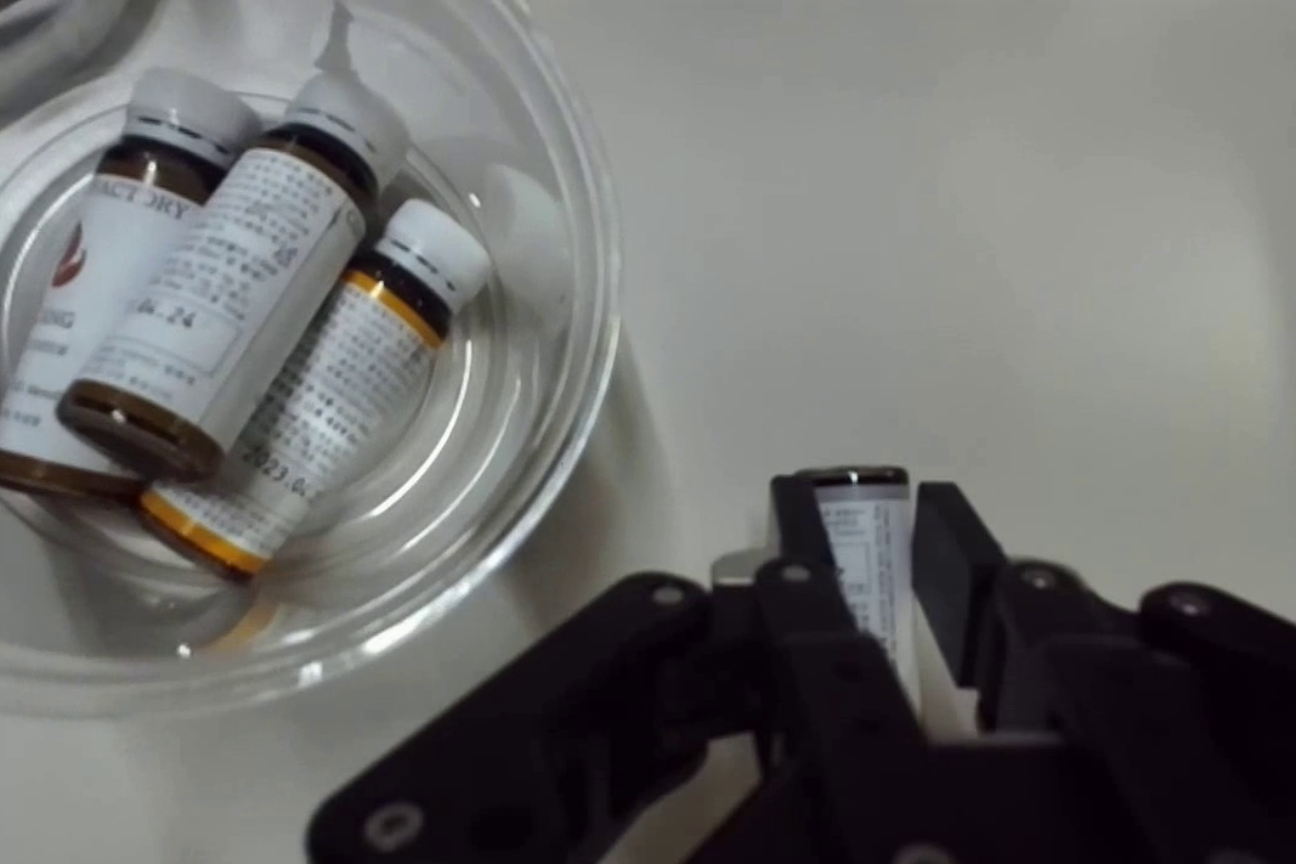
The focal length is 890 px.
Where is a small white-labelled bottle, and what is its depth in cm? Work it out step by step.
Location: (350, 380)
Opposite edges: (183, 555), (471, 235)
Size in the image = sqrt((471 - 183)**2 + (555 - 235)**2) = 431 px
Actual size ~ 7.6 cm
Distance = focal length * actual size / size in the image = 890 * 7.6 / 431 = 15.7 cm
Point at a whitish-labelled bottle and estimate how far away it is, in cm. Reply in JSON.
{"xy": [177, 374], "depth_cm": 13.6}
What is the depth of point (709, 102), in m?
0.221
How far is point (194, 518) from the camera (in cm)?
15.2
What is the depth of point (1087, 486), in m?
0.253
